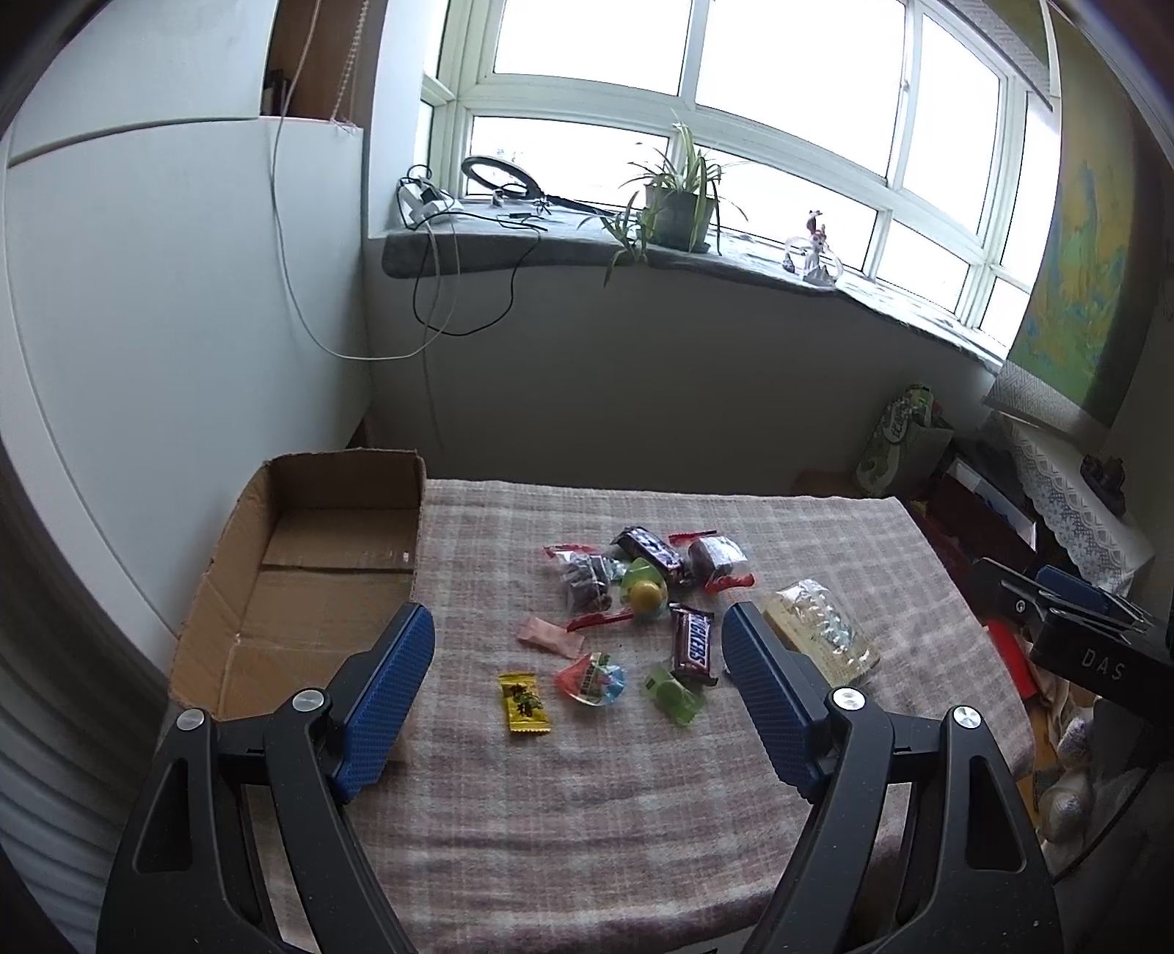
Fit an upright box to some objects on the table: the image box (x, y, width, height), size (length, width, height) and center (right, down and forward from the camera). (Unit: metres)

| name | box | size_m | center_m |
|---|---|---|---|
| green wrapped candy | [644, 665, 60, 61] | [0.044, 0.018, 0.016] | [0.060, 0.156, 0.292] |
| clear plastic snack package | [554, 652, 72, 55] | [0.041, 0.037, 0.016] | [0.003, 0.144, 0.295] |
| brown Snickers bar | [670, 603, 48, 83] | [0.067, 0.034, 0.018] | [0.083, 0.131, 0.328] |
| clear plastic snack package | [544, 544, 89, 88] | [0.071, 0.065, 0.029] | [0.007, 0.086, 0.362] |
| red clear snack packet | [668, 531, 87, 63] | [0.074, 0.046, 0.034] | [0.113, 0.075, 0.394] |

